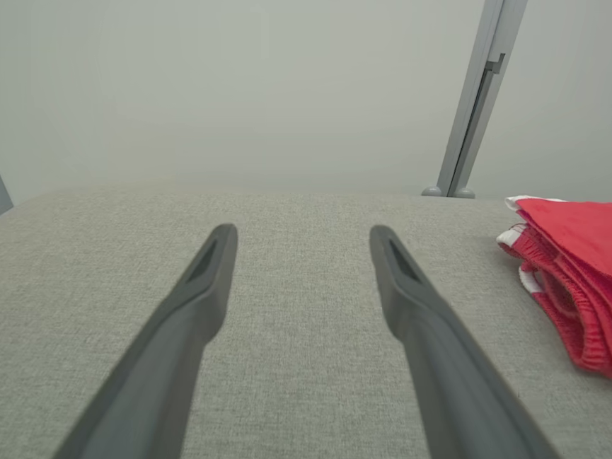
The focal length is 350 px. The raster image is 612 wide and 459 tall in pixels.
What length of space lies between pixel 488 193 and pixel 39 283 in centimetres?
74.3

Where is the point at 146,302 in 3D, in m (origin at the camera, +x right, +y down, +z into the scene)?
(-0.114, 0.052, 0.253)

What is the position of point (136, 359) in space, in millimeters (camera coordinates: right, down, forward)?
(-31, 24, 65)

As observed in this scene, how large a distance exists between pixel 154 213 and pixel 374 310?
9.70 inches

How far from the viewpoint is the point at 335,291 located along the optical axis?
0.265 m

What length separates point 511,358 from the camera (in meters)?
0.219

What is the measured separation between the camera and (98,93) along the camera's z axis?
63.3cm

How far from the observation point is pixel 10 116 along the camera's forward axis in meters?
0.665

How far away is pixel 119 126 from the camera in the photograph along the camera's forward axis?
0.667 m

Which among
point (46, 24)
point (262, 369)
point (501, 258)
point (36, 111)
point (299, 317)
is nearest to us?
point (262, 369)

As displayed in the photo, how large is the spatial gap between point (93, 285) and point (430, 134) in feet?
1.944

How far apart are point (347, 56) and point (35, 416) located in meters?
0.596

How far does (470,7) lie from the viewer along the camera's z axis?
1.727 ft

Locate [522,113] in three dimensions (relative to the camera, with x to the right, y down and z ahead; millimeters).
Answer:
(401, -215, 618)

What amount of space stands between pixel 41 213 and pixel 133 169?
1.231 feet

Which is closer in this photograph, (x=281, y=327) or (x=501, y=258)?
(x=281, y=327)

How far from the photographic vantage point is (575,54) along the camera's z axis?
555 millimetres

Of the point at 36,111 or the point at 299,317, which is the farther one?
the point at 36,111

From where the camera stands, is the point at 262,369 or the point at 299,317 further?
the point at 299,317

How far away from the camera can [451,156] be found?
67.0cm

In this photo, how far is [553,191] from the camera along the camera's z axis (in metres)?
0.698

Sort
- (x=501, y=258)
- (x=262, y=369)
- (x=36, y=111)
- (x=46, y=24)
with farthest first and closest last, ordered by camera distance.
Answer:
(x=36, y=111)
(x=46, y=24)
(x=501, y=258)
(x=262, y=369)

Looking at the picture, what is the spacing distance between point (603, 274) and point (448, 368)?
216 mm
